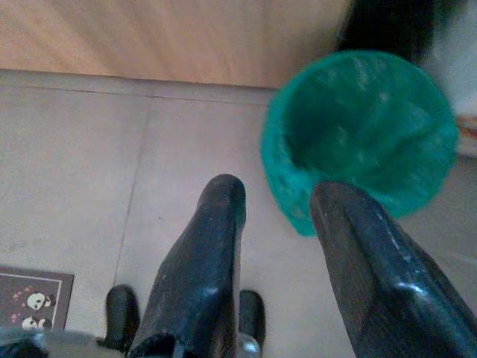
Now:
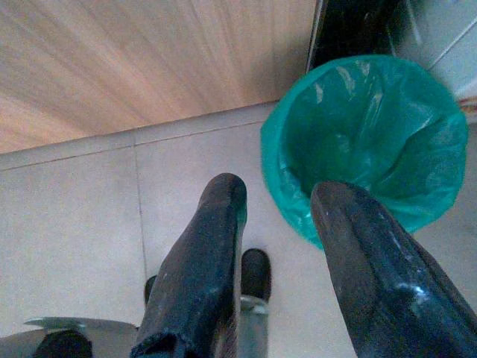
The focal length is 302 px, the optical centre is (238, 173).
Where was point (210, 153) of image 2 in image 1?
[219, 121]
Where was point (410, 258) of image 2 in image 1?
on the gripper
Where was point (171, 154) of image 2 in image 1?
[182, 112]
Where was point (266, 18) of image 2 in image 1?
out of view
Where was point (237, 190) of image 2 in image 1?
on the gripper
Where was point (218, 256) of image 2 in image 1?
on the gripper
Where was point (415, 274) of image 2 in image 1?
on the gripper
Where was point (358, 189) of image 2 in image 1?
on the gripper
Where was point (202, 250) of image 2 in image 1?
on the gripper
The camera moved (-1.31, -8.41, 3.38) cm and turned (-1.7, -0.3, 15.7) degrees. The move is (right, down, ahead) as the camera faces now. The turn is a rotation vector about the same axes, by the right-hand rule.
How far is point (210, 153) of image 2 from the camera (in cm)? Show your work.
Match in image 1: (219, 121)
Lens distortion: small
With the camera's turn undone = (219, 121) rotated by (1.7, 0.3, -15.7) degrees = (206, 119)
Shift in y = 119 - 153 = -34 px
Pixels from centre = 119 - 173 = -54 px
Depth = (focal length × move down - pixels from centre × move ahead) / shift = (302 × (-8.41) - (-54) × 3.38) / (-34) = (-2539.82 - (-182.52)) / (-34) = -2357.3 / (-34) = 69.3 cm
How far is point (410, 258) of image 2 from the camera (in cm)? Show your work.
Match in image 1: it moves with the camera, so can't triangulate
Depth by eye ≈ 6.0 cm
